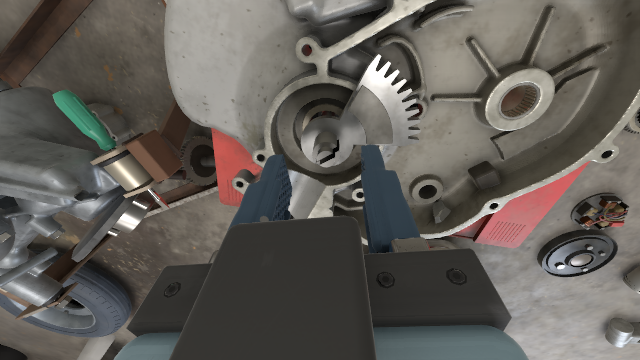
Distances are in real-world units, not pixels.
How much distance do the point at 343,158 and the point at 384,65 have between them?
0.074 meters

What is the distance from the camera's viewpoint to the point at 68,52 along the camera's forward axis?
0.445m

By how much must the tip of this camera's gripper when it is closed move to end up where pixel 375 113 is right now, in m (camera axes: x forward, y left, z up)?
(0.022, -0.038, 0.041)

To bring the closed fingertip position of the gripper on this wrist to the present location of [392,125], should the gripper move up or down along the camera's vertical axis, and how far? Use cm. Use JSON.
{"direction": "up", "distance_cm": 3.4}

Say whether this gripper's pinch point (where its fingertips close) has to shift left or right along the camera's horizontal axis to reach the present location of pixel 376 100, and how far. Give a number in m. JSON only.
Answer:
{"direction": "right", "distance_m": 0.037}

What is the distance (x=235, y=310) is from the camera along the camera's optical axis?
41 mm

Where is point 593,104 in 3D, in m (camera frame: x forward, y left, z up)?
(0.197, -0.218, 0.060)

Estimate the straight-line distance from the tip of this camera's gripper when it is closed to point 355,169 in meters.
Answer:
0.081

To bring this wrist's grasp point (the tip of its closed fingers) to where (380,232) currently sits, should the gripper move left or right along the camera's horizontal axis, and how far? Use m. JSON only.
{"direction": "right", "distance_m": 0.020}

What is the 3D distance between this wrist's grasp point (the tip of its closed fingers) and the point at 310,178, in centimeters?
8.1

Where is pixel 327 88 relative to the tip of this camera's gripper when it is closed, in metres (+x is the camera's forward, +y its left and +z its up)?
(0.041, -0.003, 0.067)

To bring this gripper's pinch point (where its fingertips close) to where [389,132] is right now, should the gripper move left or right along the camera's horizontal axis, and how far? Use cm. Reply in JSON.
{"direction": "right", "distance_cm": 5.0}

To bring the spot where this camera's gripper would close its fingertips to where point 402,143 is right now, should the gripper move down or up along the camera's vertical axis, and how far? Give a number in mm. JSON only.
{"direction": "up", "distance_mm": 21}

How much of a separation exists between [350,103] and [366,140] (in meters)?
0.031

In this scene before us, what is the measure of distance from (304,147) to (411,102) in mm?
86

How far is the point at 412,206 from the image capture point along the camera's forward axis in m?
0.276

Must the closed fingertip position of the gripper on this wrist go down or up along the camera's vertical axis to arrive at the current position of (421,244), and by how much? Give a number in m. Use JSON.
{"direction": "down", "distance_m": 0.029}

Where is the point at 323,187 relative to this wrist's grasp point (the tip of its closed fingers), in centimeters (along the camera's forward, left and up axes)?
(7.3, 0.0, -1.4)

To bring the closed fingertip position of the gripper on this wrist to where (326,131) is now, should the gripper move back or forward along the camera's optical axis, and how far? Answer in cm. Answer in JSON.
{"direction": "forward", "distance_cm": 3.3}

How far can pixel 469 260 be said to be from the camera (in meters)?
0.066
